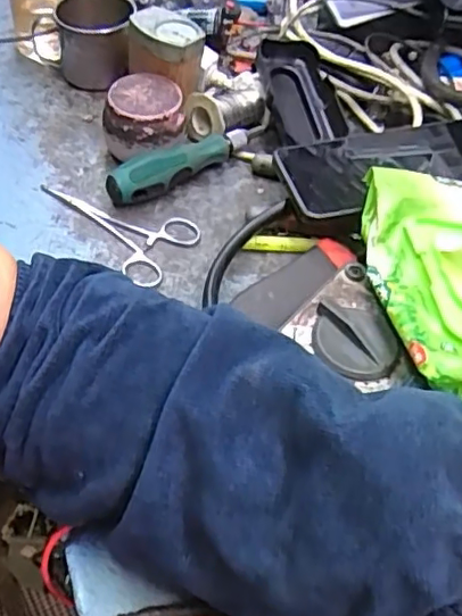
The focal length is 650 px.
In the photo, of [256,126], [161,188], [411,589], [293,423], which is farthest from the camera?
[256,126]

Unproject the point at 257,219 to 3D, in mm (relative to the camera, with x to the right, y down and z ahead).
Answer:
(17, -62, 458)

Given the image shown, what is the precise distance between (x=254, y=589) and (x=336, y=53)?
1.492 ft

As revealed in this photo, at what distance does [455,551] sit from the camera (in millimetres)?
213

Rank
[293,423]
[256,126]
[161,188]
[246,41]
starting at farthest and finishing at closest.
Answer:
1. [246,41]
2. [256,126]
3. [161,188]
4. [293,423]

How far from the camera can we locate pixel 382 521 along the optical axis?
0.213 meters

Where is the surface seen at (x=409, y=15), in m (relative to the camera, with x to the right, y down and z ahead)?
(0.151, -0.254, 0.581)

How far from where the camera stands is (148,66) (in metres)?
0.506

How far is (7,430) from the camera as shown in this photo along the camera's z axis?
0.283m

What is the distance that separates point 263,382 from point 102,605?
14.8 cm

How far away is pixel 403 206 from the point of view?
41.0 cm

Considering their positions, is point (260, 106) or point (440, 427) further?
point (260, 106)

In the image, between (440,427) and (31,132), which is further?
(31,132)

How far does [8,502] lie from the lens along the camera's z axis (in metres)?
1.129

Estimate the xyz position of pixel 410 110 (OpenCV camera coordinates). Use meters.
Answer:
(0.141, -0.159, 0.540)

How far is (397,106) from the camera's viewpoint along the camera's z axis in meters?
0.548

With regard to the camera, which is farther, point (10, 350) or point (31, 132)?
point (31, 132)

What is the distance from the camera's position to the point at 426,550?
207 mm

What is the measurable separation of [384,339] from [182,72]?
0.263 meters

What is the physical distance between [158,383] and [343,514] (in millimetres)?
87

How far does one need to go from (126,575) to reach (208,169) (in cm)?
30.8

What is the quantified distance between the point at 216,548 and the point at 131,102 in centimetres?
33.2

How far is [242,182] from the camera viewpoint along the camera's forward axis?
0.510 m
